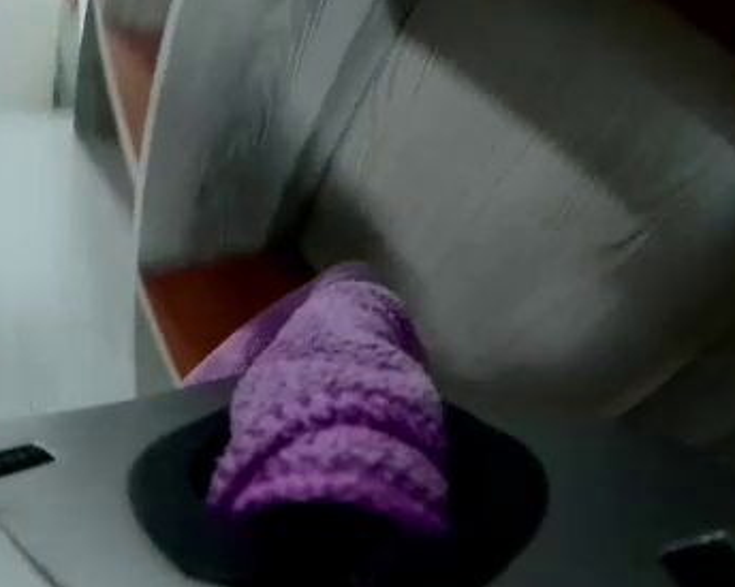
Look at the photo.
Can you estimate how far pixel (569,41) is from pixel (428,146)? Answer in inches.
~3.9 in.
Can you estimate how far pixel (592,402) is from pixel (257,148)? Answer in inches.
~10.0 in.
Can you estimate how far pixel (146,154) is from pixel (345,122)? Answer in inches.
~5.2 in.
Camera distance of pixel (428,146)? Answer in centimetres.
~18.1 cm.
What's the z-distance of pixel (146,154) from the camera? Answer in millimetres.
~130 mm.
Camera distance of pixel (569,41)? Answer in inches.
~4.5 in.
